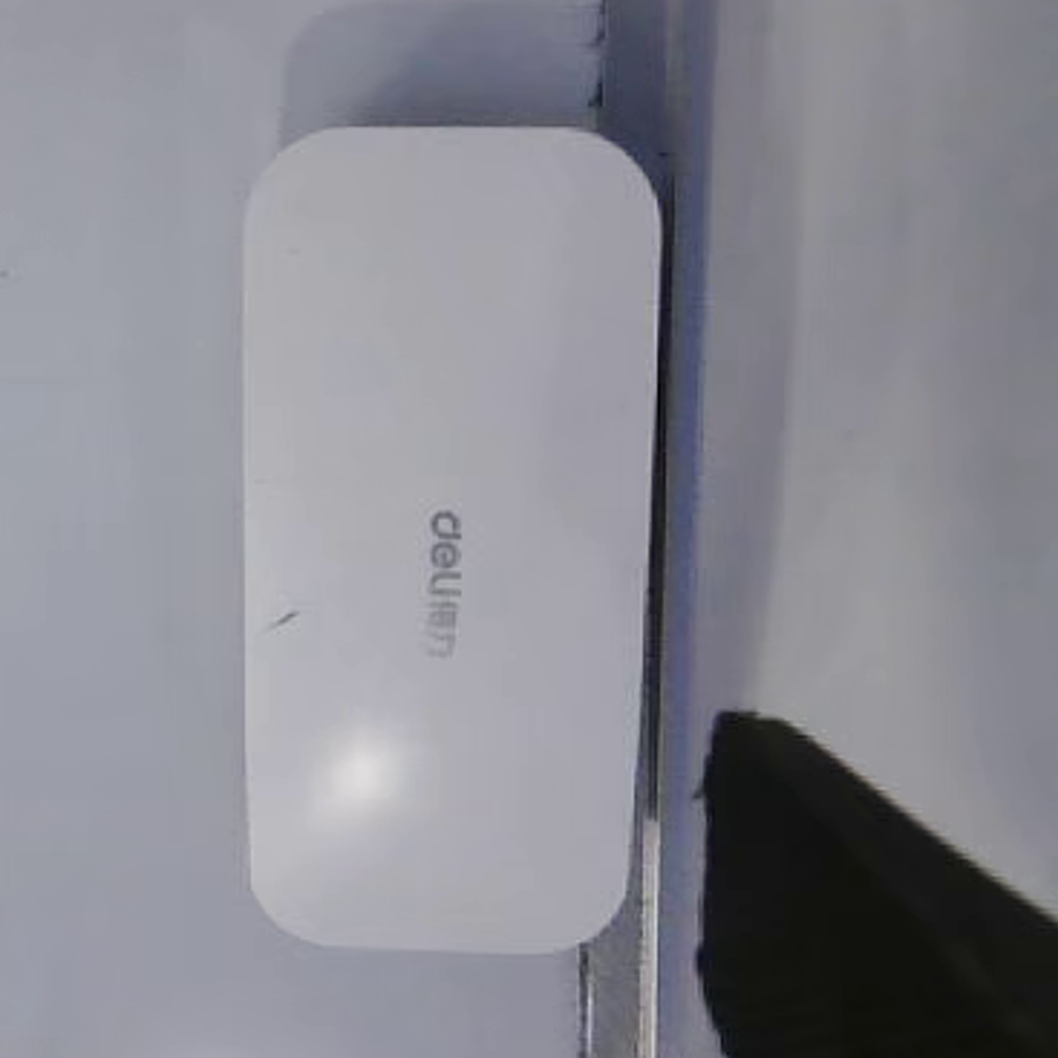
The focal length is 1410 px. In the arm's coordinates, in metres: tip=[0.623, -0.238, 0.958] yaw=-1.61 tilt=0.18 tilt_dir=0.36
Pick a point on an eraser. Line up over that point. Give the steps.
Eraser: pixel (454, 534)
Spot straight below the gripper: (348, 527)
Gap right in the image ~ 0.015 m
Gap up in the image ~ -0.001 m
Image right, in the arm's axes = (cos(yaw), sin(yaw)) = (cos(-1.61), sin(-1.61)) = (-0.039, -0.999)
Image up, in the arm's axes = (-sin(yaw), cos(yaw)) = (0.999, -0.039)
Move = gap right * image right + gap up * image up = 0.015 * (-0.039, -0.999) + (-0.001) * (0.999, -0.039) = (-0.002, -0.015) m
Target = tip + move = (0.623, -0.238) + (-0.002, -0.015) = (0.621, -0.253) m
Distance to move = sqrt((-0.002)**2 + (-0.015)**2) = 0.015 m
Lined up before the move (within 0.02 m)? 0.015 < 0.02, so yes
